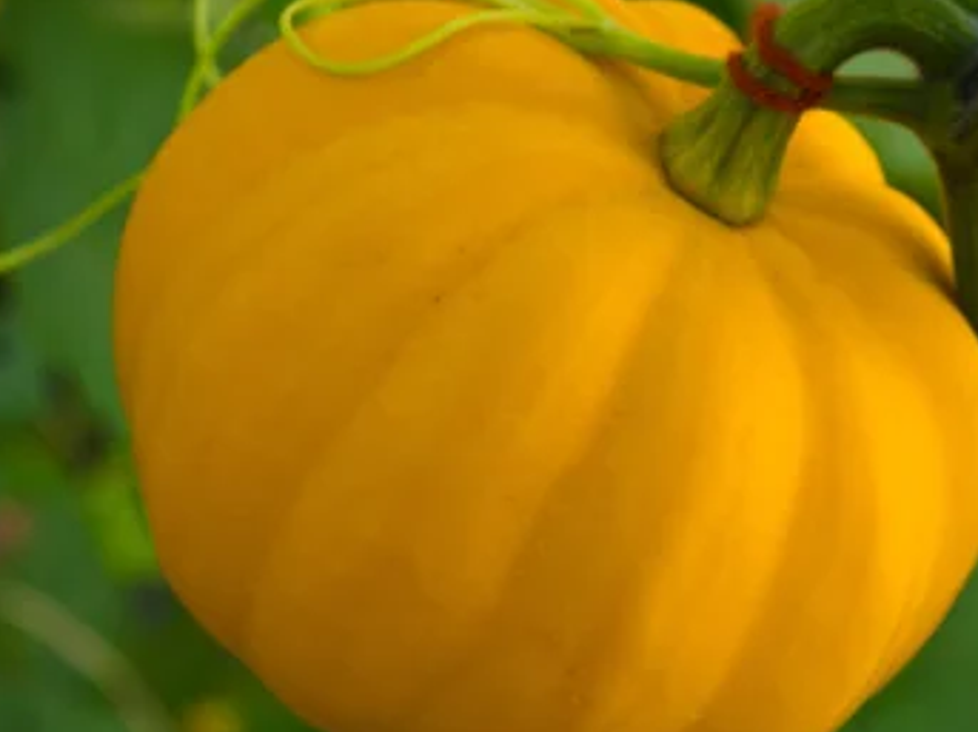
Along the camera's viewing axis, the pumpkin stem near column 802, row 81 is 17 in out.
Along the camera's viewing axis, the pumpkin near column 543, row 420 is 16 in out.
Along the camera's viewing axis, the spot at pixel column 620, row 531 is 16 in out.
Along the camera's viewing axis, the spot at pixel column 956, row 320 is 18 in out.
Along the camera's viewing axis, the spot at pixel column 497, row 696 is 17 in out.
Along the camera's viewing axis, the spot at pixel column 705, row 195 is 18 in out.
